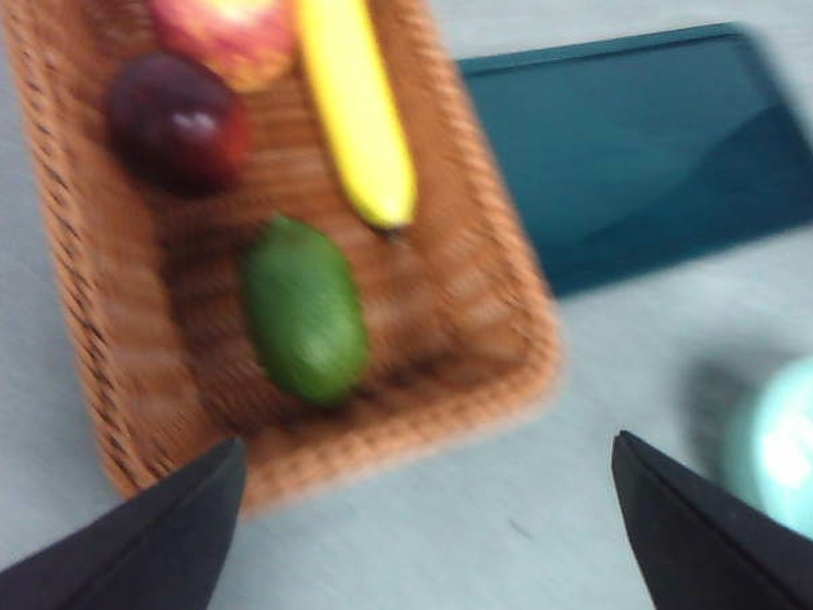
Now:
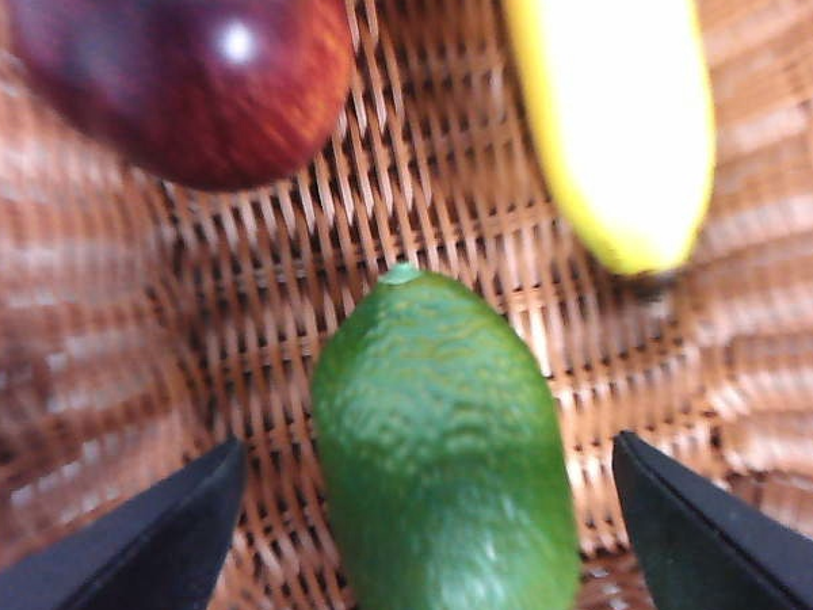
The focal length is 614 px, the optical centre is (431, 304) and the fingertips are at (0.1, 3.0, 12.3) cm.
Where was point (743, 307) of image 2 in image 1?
[437, 247]
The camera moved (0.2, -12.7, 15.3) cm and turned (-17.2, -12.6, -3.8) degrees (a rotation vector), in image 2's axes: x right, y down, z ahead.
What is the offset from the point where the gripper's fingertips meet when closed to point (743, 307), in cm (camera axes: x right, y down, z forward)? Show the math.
Same point in image 1: (437, 247)
Lens distortion: small
Without the rotation = (437, 247) rotated by (17.2, 12.6, 3.8) degrees = (592, 50)
Shift in y = 50 − 307 = -257 px
Pixels from centre = 50 − 304 = -254 px
Depth = (focal length × move down − pixels from centre × move ahead) ÷ shift = (614 × (-12.7) − (-254) × 15.3) ÷ (-257) = (-7797.8 − (-3886.2)) ÷ (-257) = -3911.6 ÷ (-257) = 15.2 cm
Right of the camera = (x − centre x) × depth ÷ focal length = (743 − 431) × 15.2 ÷ 614 = 7.7 cm
Down from the camera = (y − centre y) × depth ÷ focal length = (307 − 304) × 15.2 ÷ 614 = 0.1 cm
From the fingertips = (right, down, depth) − fingertips = (7.7, 0.1, 15.2) − (0.1, 3.0, 12.3) = (7.6, -2.9, 2.9) cm
Between the fingers? no
